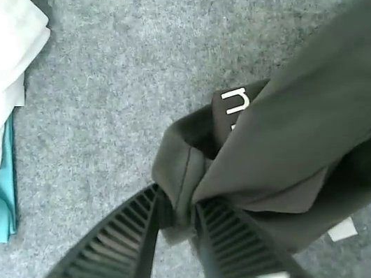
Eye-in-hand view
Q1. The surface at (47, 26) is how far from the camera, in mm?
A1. 208 mm.

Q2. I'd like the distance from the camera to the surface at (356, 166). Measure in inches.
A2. 6.4 in.

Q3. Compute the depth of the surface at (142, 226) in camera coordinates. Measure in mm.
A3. 102 mm.

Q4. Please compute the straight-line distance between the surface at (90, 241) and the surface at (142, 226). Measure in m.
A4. 0.016 m.

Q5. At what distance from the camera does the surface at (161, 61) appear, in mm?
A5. 206 mm.

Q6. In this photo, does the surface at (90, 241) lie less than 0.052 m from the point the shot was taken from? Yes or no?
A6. No.

